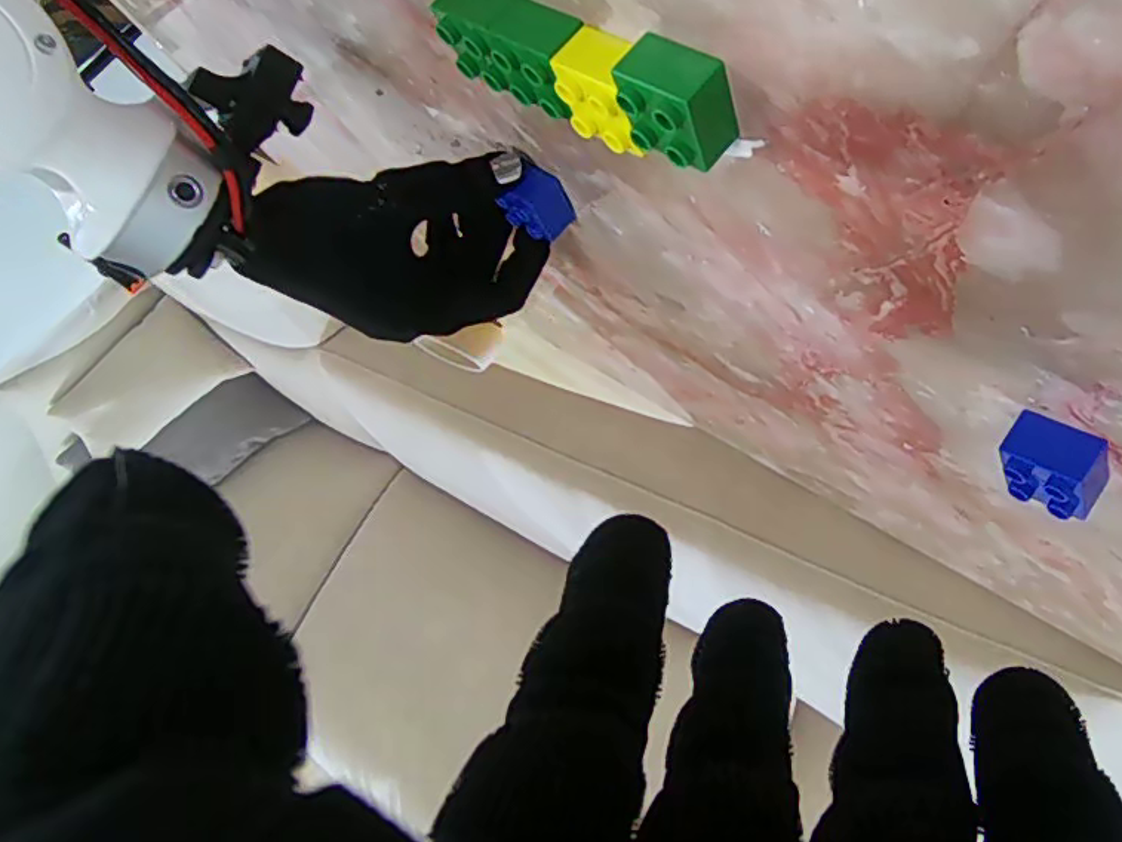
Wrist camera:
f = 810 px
1. From the camera's view, is it untrue that the small blue brick located at (1053, 454) is not to the right of the green brick located at (670, 79)?
A: yes
B: no
A
2. With the origin at the green brick located at (670, 79) and x increasing to the left in the image, is the small blue brick located at (1053, 454)'s x coordinate positive or negative?
A: negative
B: positive
A
3. Once the picture is rotated 180 degrees, which would have the larger top-origin y pixel value, the small blue brick located at (1053, 454) or the green brick located at (670, 79)?
A: the small blue brick
B: the green brick
B
